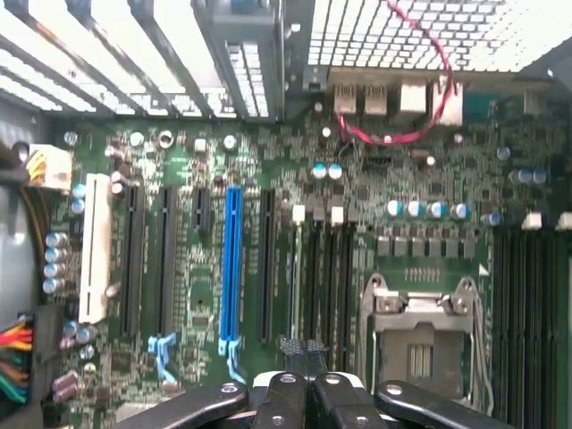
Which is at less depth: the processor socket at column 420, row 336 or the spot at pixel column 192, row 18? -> The spot at pixel column 192, row 18.
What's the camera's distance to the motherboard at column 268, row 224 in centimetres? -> 21.3 cm.
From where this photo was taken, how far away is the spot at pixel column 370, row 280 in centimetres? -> 21.7 cm.
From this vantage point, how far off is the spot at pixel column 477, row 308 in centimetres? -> 21.4 cm.
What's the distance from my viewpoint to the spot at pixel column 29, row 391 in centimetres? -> 19.2 cm.
